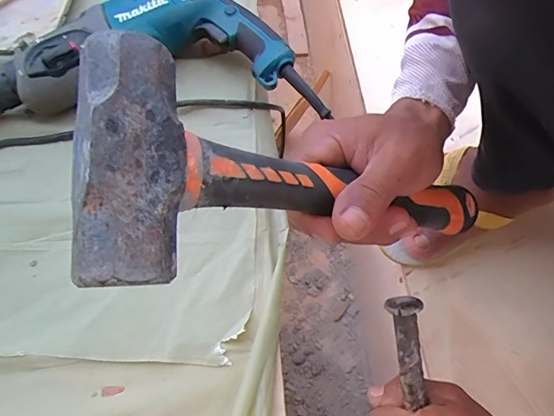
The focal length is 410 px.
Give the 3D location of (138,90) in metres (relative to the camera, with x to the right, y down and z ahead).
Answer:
(-0.054, -0.046, 0.161)

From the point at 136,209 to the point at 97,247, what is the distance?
0.76 inches

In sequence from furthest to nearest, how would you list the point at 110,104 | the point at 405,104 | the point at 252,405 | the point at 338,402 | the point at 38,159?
the point at 338,402
the point at 38,159
the point at 252,405
the point at 405,104
the point at 110,104

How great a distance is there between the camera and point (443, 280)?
1.429 feet

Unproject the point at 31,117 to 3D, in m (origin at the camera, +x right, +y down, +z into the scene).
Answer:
(-0.296, -0.109, 0.499)

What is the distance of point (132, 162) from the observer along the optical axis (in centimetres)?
15.5

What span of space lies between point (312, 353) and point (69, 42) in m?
0.527

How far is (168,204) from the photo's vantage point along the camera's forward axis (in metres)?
0.162

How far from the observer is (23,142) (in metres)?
0.496

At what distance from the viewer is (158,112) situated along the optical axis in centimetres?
16.5

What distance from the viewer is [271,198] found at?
20.8cm

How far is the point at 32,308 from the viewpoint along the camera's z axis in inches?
15.76

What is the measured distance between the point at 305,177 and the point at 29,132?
16.68 inches

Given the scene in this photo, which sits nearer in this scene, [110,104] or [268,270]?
[110,104]

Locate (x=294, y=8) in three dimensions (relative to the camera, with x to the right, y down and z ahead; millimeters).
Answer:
(45, -498, 1034)

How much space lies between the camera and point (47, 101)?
49.2 cm

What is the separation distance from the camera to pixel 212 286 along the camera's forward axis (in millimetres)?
409

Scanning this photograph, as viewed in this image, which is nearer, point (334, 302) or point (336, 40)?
point (334, 302)

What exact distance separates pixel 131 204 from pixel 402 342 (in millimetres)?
186

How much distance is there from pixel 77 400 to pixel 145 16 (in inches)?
16.92

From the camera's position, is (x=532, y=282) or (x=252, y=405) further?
(x=532, y=282)

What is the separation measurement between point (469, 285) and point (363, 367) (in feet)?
0.829

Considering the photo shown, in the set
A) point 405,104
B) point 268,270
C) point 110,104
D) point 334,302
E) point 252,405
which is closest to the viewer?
point 110,104
